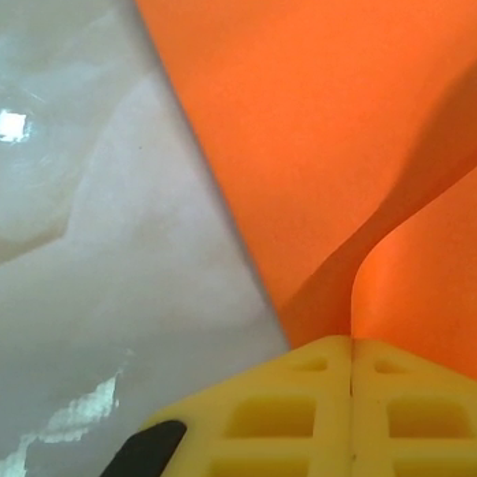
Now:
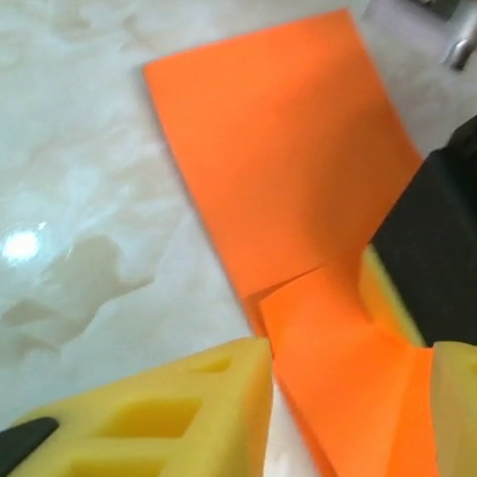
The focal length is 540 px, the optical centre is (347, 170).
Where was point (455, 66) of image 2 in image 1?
moved
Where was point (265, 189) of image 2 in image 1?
[282, 44]
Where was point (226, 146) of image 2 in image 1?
out of view
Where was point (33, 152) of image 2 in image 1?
out of view
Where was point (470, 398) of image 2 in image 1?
on the gripper
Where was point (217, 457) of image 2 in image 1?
on the gripper
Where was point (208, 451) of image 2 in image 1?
on the gripper
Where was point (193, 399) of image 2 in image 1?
on the gripper
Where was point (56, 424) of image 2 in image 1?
on the gripper
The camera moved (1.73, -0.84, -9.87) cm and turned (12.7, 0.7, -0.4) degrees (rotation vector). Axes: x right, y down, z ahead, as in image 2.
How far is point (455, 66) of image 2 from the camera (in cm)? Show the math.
Same point in image 1: it moved, so can't triangulate
Depth: about 17.4 cm
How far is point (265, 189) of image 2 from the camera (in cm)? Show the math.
Same point in image 1: (282, 44)
Lens distortion: small
Without the rotation = (282, 44) rotated by (-12.7, -0.7, 0.4) degrees = (278, 165)
Parallax in y = 165 - 189 = -24 px
Pixels from centre = 165 - 170 = -5 px
Depth = (focal length * move down - pixels from centre * move ahead) / parallax = (540 * (-0.84) - (-5) * (-9.87)) / (-24) = (-453.6 - 49.35) / (-24) = -502.95 / (-24) = 21.0 cm
